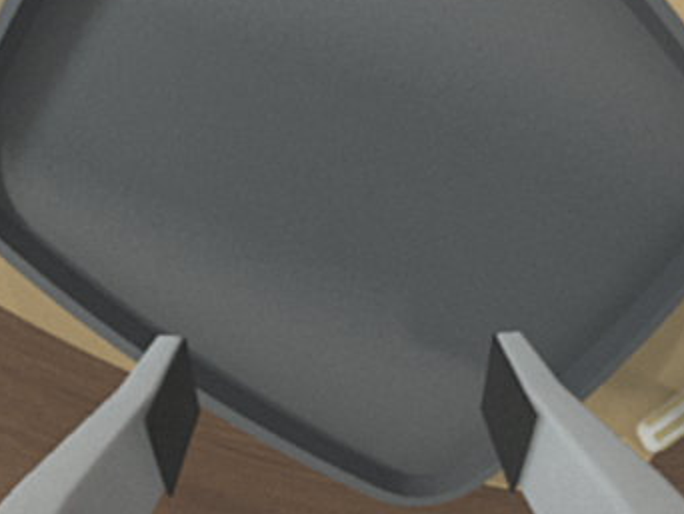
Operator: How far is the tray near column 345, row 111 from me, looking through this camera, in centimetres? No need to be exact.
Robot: 15 centimetres or so.
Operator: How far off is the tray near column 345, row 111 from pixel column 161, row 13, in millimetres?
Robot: I get 68 millimetres.
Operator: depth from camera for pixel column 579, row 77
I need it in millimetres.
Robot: About 146 millimetres from the camera.
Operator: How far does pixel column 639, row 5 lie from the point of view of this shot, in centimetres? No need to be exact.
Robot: It's 13 centimetres away.
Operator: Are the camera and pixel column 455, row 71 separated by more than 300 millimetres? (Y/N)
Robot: N
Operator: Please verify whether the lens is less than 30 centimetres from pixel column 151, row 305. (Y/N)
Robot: Y
